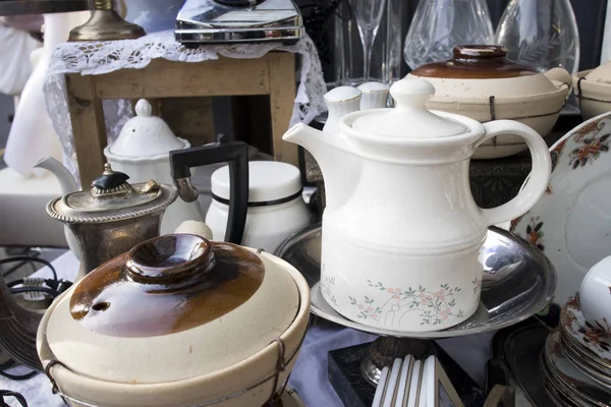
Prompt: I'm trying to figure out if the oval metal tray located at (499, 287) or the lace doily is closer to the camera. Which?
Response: oval metal tray

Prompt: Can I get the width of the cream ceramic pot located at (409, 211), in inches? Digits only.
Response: 8.8

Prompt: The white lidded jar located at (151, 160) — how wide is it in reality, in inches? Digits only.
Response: 3.9

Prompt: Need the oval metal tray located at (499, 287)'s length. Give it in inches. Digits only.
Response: 11.1

